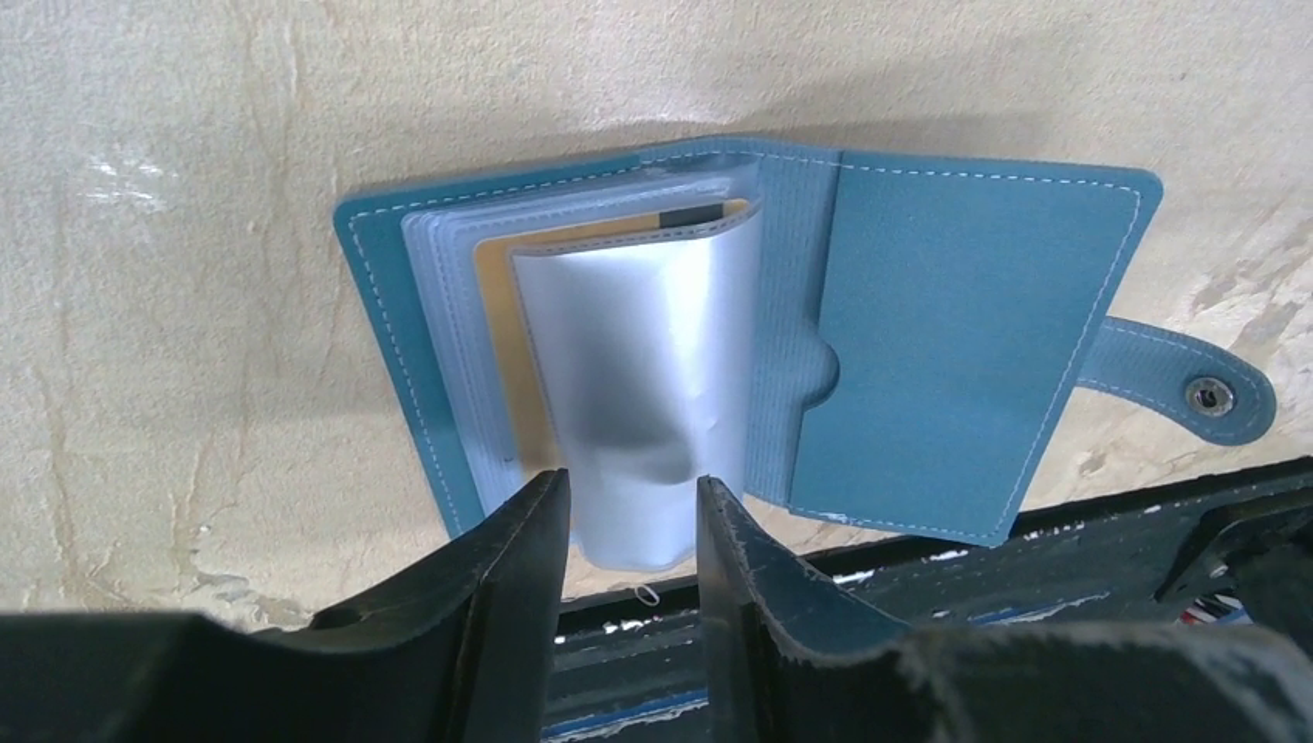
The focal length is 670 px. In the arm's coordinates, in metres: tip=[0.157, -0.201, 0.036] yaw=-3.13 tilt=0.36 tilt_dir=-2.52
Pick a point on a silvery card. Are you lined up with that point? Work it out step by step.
Silvery card: at (643, 355)
Where the gripper would land: (624, 469)
Offset right in the picture ≈ 0.004 m
Offset up in the picture ≈ 0.031 m
Picture right, in the arm's axes = (cos(yaw), sin(yaw)) = (cos(-3.13), sin(-3.13)) = (-1.000, -0.012)
Picture up, in the arm's axes = (-sin(yaw), cos(yaw)) = (0.012, -1.000)
Move = offset right · picture right + offset up · picture up = 0.004 · (-1.000, -0.012) + 0.031 · (0.012, -1.000) = (-0.004, -0.031) m
New position = tip + move = (0.157, -0.201) + (-0.004, -0.031) = (0.153, -0.232) m
Length of the move = √((-0.004)² + (-0.031)²) = 0.031 m
Lined up (within 0.02 m)? 0.031 ≥ 0.02, so no
